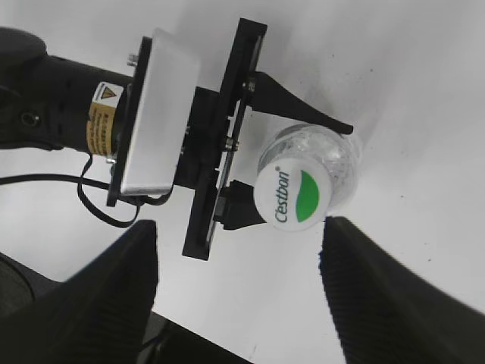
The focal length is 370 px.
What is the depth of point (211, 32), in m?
0.32
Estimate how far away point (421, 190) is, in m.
0.30
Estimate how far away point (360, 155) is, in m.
0.30
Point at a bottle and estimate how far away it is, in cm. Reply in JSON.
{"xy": [307, 167], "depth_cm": 14.5}
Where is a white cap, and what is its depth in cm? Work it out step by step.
Location: (293, 189)
Opposite edges: (254, 194), (331, 194)
Apparent size = 331 - 254 = 77 px
Real size ≈ 3.1 cm
Distance from the camera = focal length × real size / apparent size = 370 × 3.1 / 77 = 14.9 cm
